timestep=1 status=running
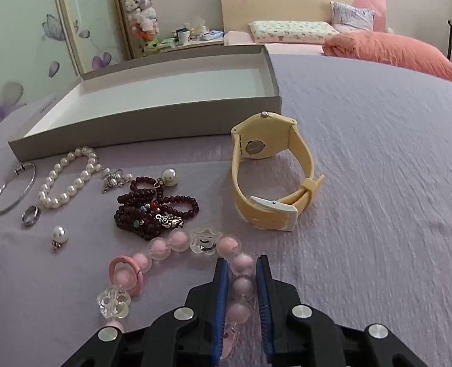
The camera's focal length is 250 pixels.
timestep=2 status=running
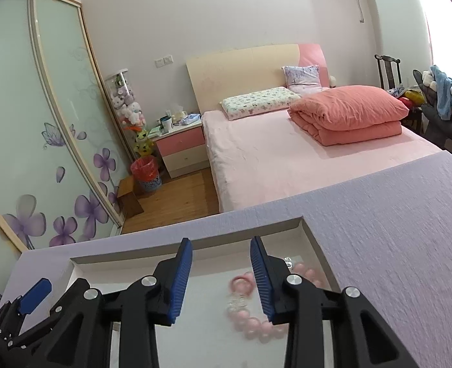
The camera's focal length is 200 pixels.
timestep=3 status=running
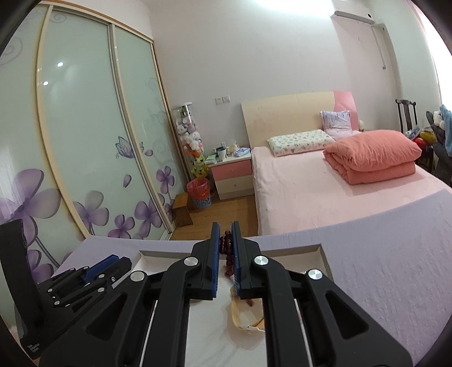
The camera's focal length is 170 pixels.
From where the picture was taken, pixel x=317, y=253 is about 21.8 cm away.
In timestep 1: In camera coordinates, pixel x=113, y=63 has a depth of 173.0 cm.
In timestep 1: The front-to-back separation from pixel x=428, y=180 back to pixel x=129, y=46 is 178.6 cm.
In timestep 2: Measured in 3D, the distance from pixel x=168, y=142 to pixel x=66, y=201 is 103.8 cm.
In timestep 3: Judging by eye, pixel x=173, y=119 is 205.6 cm from the camera.
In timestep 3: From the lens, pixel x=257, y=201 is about 122.9 cm away.
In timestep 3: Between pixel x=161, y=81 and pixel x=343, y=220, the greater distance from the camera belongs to pixel x=161, y=81.
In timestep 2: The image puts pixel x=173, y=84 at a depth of 178.9 cm.
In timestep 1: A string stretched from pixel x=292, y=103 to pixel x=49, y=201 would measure 25.8 cm.
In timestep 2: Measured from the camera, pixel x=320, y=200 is 26.3 cm away.
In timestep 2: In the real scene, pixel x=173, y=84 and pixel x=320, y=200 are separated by 195.6 cm, point to point.
